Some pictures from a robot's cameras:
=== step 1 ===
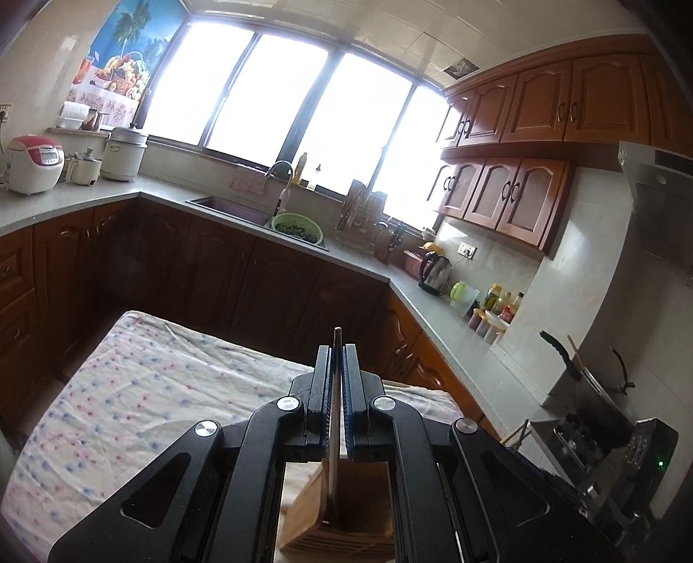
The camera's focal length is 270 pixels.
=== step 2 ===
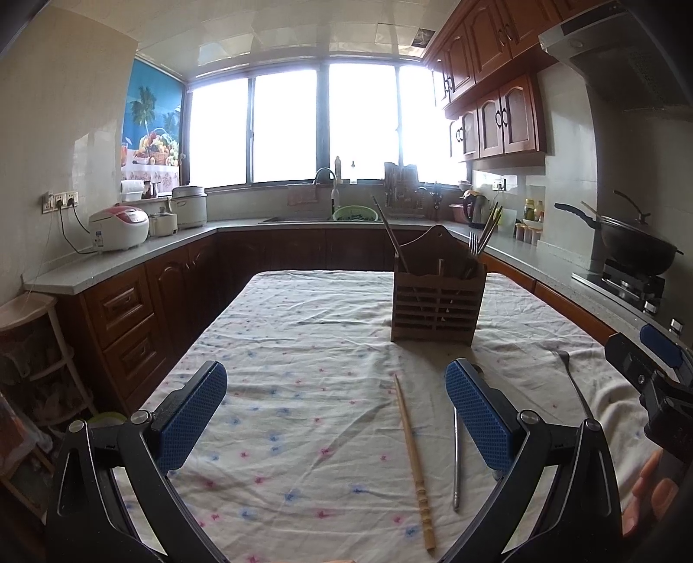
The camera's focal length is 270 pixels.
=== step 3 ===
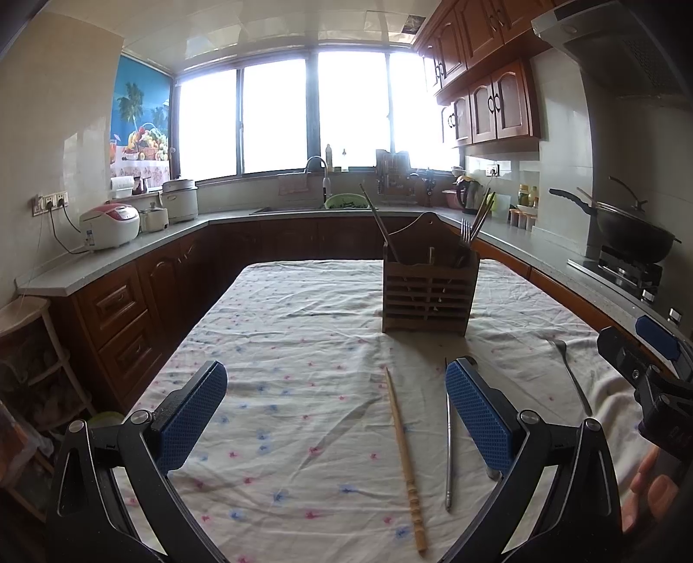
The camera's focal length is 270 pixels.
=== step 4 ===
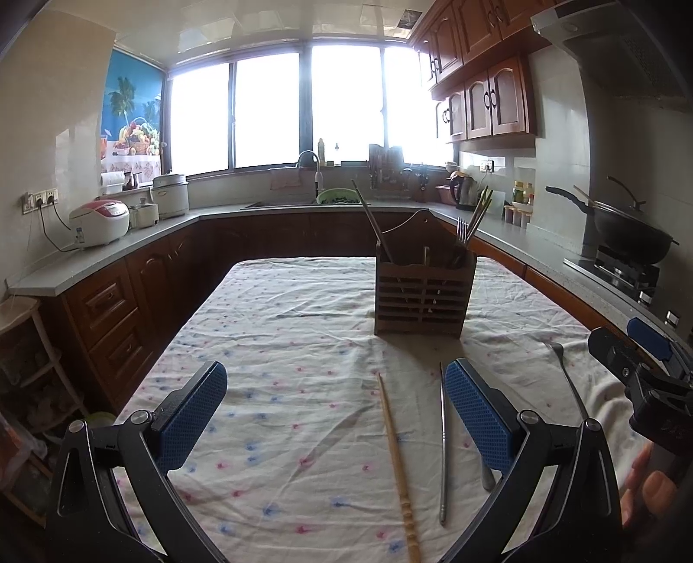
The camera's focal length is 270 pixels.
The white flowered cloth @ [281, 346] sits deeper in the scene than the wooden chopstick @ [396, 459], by 0.17 m.
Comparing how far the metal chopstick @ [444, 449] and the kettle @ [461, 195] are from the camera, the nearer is the metal chopstick.
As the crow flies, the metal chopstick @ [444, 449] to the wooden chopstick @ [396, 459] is 0.05 m.
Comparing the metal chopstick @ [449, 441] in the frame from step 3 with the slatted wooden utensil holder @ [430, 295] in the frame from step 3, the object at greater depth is the slatted wooden utensil holder.
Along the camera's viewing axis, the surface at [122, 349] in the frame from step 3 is 0.79 m out.
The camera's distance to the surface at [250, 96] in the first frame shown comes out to 1.58 m.
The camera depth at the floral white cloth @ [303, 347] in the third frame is 0.39 m.
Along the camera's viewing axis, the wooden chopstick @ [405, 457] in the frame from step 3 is 0.21 m out.
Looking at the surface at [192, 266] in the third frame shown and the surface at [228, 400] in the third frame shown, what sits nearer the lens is the surface at [228, 400] in the third frame shown.
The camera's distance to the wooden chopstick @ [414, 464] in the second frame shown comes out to 0.20 m.
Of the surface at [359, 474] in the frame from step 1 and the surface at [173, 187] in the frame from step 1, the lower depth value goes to the surface at [359, 474] in the frame from step 1.
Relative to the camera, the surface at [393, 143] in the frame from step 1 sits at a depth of 1.85 m.
